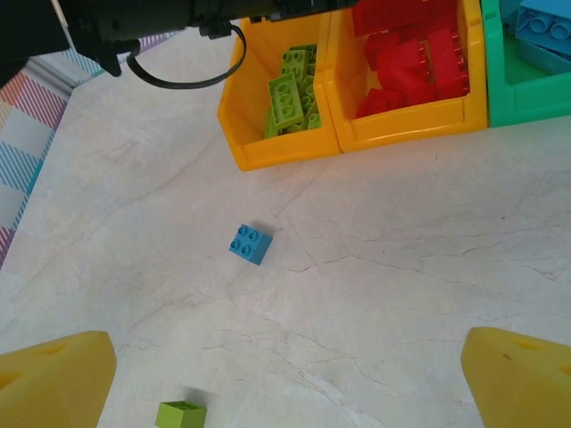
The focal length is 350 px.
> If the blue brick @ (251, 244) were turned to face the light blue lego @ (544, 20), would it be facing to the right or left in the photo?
right
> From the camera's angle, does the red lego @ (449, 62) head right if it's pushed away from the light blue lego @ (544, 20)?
no
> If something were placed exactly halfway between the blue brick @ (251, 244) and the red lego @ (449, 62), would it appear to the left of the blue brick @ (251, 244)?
no
